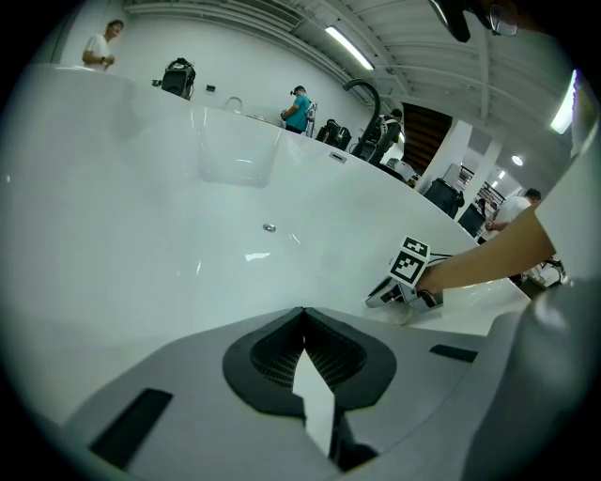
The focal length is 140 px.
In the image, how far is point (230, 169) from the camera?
0.854 metres

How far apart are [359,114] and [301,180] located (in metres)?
4.675

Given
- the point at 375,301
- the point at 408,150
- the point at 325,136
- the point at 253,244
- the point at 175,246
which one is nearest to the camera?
the point at 375,301

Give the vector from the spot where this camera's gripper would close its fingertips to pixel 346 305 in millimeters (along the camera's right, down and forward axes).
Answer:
(165, 197, 402)

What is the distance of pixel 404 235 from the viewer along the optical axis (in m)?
0.380

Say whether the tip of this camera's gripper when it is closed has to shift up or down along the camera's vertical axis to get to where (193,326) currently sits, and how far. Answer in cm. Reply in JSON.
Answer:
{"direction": "down", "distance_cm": 15.2}

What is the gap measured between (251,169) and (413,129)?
14.815 feet

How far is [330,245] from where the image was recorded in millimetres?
589

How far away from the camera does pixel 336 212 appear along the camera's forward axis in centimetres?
57.2

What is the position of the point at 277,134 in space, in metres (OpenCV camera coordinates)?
(-0.182, -0.814, 0.934)

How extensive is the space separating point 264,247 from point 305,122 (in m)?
2.908

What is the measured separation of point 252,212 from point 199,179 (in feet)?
1.485

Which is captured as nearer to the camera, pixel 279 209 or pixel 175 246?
pixel 175 246

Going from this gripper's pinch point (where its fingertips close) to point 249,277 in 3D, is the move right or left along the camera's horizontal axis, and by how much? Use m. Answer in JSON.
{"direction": "left", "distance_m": 0.181}

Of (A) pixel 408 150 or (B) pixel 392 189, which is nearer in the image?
(B) pixel 392 189

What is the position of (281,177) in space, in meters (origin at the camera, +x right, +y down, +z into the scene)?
(-0.133, -0.427, 0.895)

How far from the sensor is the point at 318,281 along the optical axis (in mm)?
566

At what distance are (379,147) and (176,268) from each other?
812 millimetres

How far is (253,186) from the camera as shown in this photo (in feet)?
3.189

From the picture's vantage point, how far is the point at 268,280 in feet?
1.565

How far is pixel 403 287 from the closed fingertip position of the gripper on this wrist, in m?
0.256

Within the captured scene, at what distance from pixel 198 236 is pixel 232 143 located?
2.376ft

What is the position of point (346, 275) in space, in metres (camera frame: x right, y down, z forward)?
(0.174, 0.134, 0.532)

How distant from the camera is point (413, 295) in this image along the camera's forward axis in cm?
23.9

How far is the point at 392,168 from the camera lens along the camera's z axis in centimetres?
212.8

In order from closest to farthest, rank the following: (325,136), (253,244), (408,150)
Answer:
(253,244)
(325,136)
(408,150)
